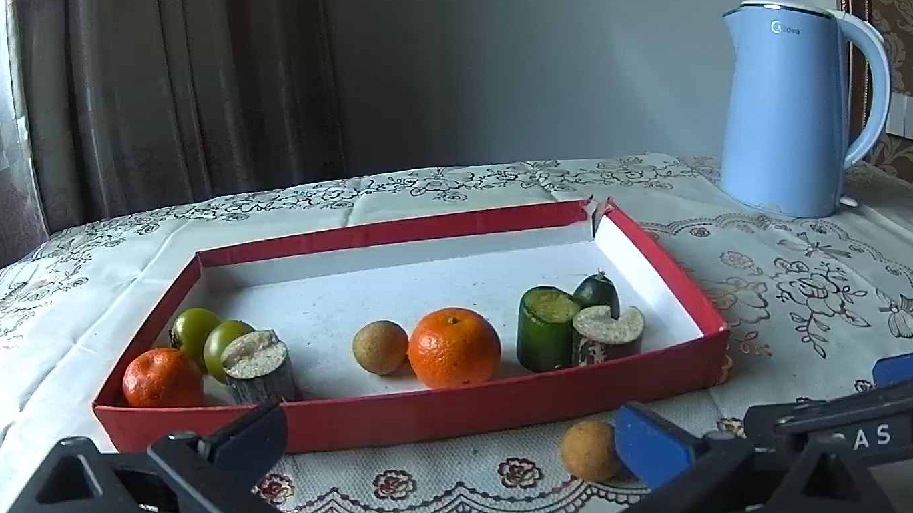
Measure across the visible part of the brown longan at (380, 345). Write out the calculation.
Real size ≈ 2.8 cm
Endpoints: (380, 320), (380, 375)
Apparent size = 375 - 320 = 55 px
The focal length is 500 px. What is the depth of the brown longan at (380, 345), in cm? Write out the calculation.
Depth = focal length * real size / apparent size = 500 * 2.8 / 55 = 25.5 cm
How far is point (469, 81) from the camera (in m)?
1.10
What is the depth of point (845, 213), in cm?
43.8
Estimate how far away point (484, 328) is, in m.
0.23
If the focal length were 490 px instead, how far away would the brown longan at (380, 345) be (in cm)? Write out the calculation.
Depth = focal length * real size / apparent size = 490 * 2.8 / 55 = 24.9 cm
